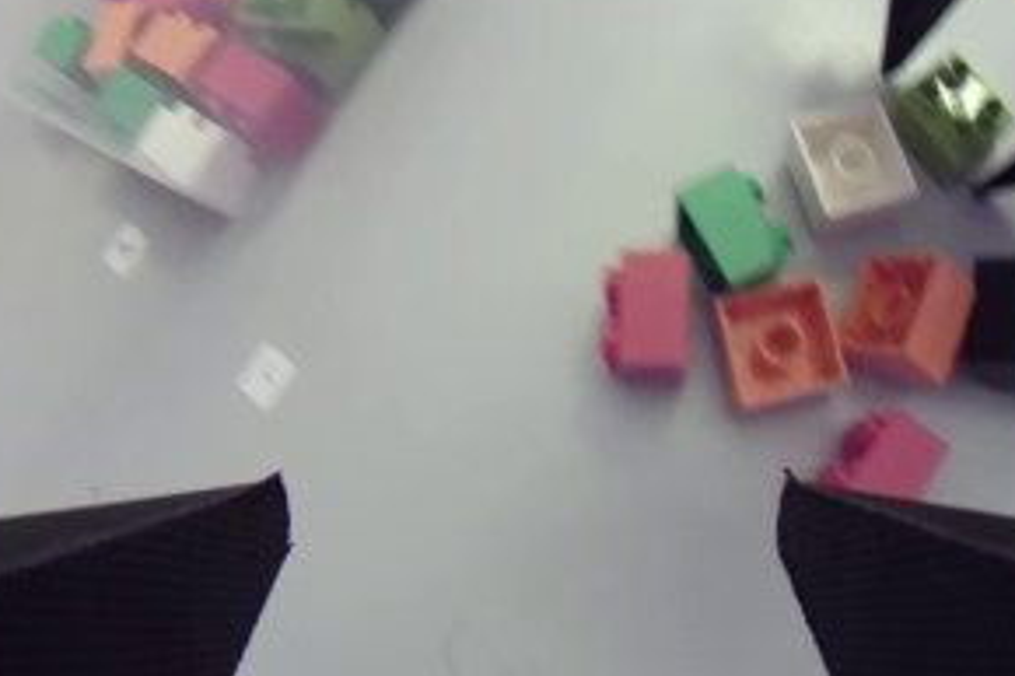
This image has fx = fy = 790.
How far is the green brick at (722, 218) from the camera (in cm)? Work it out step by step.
Physical size ≈ 3.2 cm
Opposite edges: (701, 180), (758, 280)
Size in the image = sqrt((758 - 701)^2 + (280 - 180)^2) = 115 px
Depth = focal length * physical size / size in the image = 790 * 3.2 / 115 = 22.0 cm
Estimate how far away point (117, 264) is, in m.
0.279
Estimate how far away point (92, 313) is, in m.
0.275
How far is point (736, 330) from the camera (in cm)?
22.1
